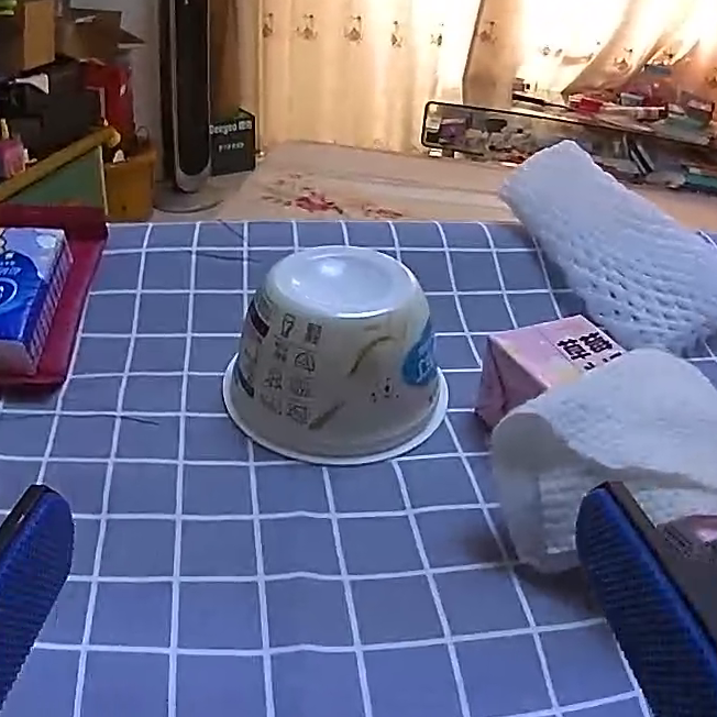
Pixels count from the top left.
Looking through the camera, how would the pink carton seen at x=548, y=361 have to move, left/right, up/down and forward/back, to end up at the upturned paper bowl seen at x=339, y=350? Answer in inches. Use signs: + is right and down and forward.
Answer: (-3.0, -0.2, -0.1)
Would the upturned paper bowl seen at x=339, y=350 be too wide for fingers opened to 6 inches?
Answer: No
